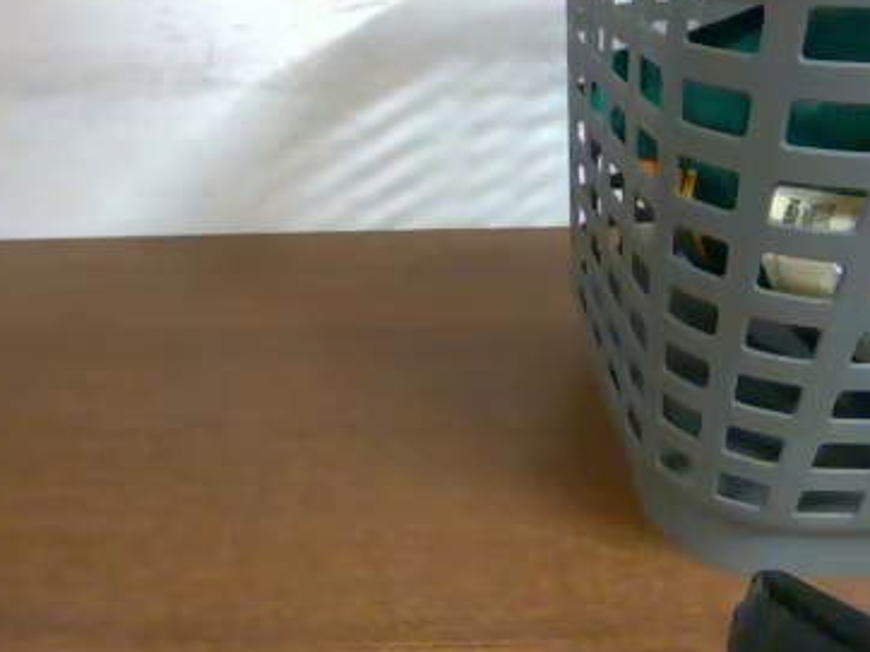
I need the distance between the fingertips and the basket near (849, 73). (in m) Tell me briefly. 0.180 m from the fingertips.
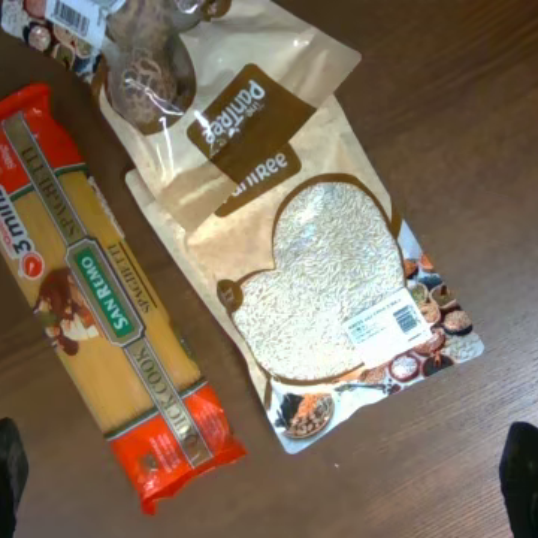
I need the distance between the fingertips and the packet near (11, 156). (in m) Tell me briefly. 0.324 m from the fingertips.
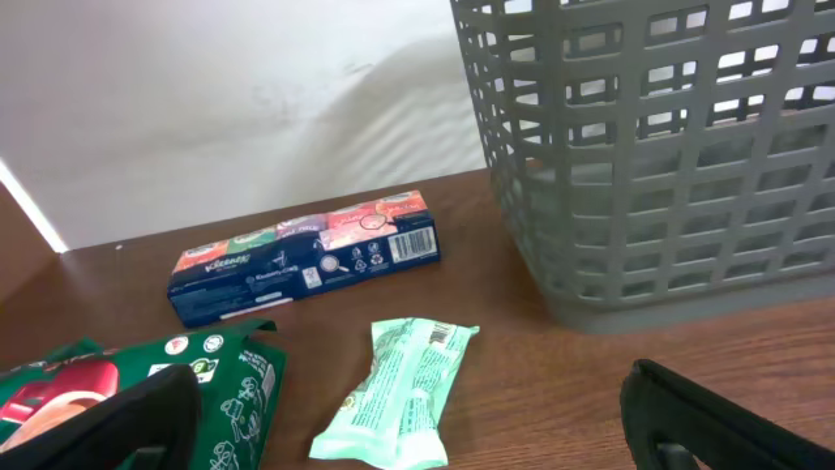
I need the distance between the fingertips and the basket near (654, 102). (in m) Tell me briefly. 0.187 m from the fingertips.
